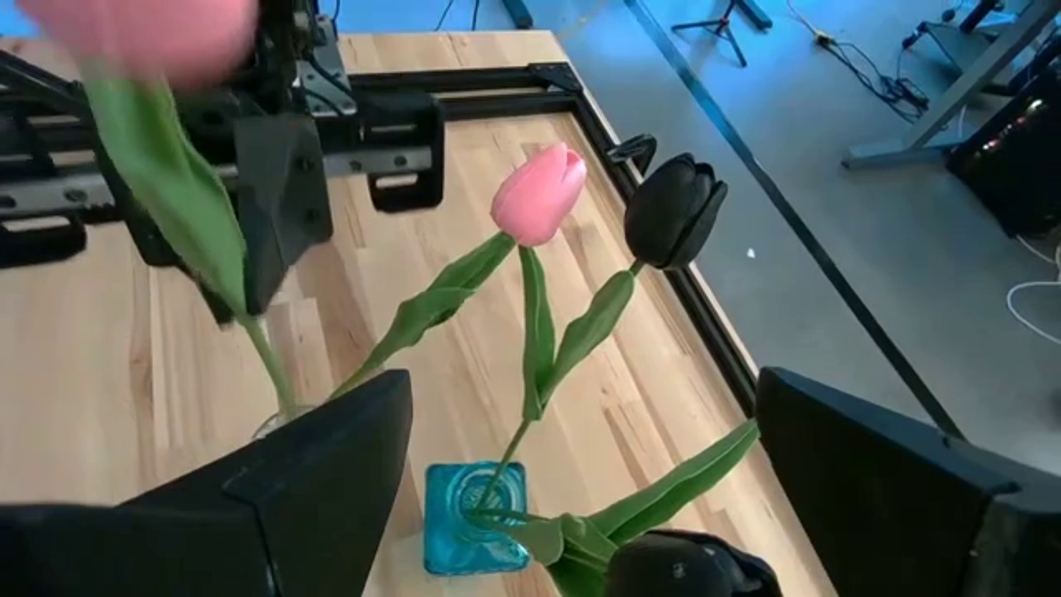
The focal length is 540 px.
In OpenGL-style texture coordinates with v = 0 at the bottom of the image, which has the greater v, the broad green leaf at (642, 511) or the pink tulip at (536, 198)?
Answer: the pink tulip
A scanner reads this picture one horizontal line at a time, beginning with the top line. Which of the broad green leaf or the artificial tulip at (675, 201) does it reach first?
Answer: the artificial tulip
